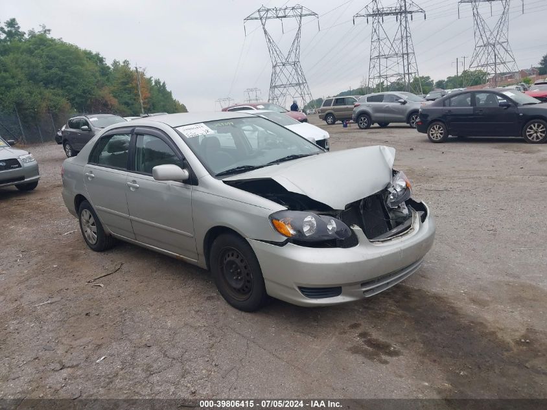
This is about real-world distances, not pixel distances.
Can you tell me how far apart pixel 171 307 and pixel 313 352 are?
1.51 meters

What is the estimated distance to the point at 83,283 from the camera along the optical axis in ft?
16.2

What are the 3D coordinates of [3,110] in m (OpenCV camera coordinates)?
(-19.61, -6.88, 33.48)

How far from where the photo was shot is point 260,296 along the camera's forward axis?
3715 mm

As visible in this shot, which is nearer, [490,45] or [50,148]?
[50,148]

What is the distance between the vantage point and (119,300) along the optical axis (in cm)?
443

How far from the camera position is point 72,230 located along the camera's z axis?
23.5 feet

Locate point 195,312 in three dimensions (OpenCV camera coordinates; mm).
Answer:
(-686, 945, 4047)

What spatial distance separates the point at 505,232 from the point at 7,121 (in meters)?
36.4

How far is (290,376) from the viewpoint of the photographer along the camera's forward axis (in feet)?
9.93

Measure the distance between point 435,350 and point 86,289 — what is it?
11.3ft

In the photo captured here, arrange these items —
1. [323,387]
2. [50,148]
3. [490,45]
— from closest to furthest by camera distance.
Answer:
[323,387] < [50,148] < [490,45]

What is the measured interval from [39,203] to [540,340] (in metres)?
9.45

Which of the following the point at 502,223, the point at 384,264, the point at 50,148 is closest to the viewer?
the point at 384,264

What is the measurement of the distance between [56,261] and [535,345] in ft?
17.0

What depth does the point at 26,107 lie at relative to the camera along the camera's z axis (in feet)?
112

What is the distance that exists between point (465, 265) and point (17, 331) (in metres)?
4.23

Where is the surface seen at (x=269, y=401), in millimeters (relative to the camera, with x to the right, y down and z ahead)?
(-26, 1198, 2809)

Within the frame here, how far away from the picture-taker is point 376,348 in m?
3.28

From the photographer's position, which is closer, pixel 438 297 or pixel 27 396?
pixel 27 396

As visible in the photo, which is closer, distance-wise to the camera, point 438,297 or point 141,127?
point 438,297

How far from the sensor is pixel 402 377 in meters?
2.92

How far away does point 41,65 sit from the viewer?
43.5 m
